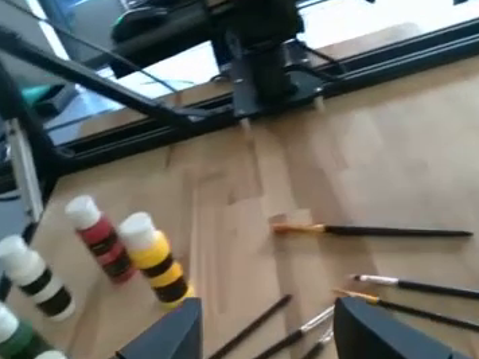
Q1. Looking at the image, how far left or right of the fingertips is the yellow bottle?
A1. Left by 8.7 cm

Q2. Measured only along the gripper's pointing direction, how far away from the fingertips is the yellow bottle?
A2. Approx. 24.2 cm

